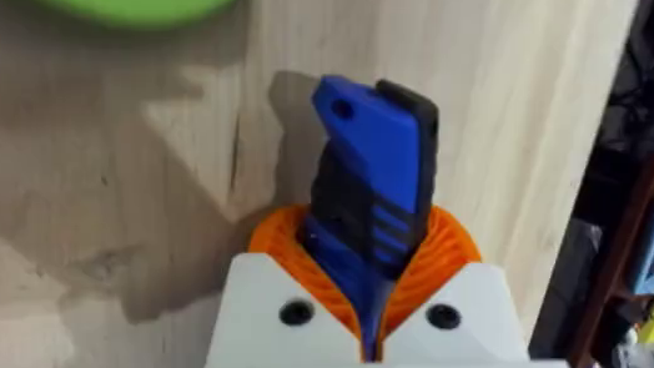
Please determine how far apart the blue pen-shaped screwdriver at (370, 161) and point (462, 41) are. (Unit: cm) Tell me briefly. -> Straight line: 11.3 cm.
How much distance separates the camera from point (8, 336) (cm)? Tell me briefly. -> About 15.1 cm.
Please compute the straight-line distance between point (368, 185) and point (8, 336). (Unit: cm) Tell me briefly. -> About 12.6 cm, straight-line.
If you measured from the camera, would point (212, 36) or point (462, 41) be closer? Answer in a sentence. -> The closer one is point (212, 36).
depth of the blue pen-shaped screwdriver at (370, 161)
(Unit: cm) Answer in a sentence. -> I'd say 15.6 cm.
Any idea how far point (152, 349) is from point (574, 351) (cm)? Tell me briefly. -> 95.1 cm or so.
